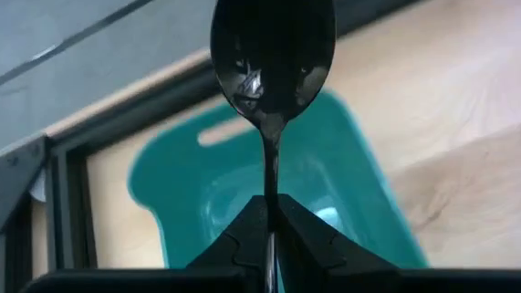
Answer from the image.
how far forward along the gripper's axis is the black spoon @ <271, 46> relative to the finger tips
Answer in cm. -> Approximately 0.6 cm.
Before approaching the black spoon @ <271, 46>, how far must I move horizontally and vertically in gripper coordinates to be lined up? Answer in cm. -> Left by 0.2 cm, then up by 5.7 cm.
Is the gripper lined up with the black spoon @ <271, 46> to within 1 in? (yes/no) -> No.
